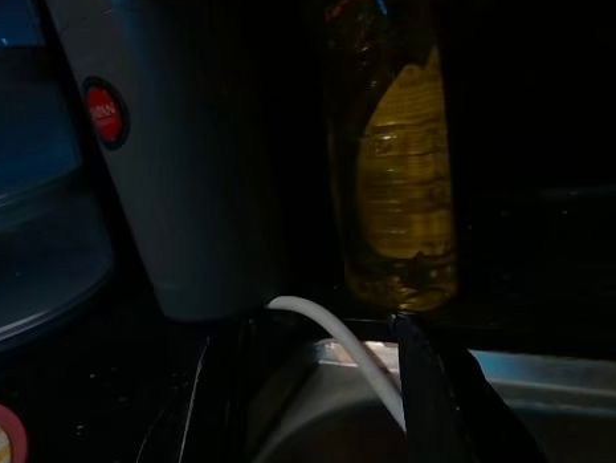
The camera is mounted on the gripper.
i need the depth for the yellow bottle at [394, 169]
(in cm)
Approx. 35 centimetres

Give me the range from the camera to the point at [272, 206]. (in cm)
Approx. 39 centimetres

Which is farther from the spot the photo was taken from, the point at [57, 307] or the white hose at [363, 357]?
The point at [57, 307]

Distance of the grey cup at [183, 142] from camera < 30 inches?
Yes

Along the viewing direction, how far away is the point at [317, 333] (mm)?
Approx. 372 millimetres

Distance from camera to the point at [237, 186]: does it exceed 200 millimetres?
Yes

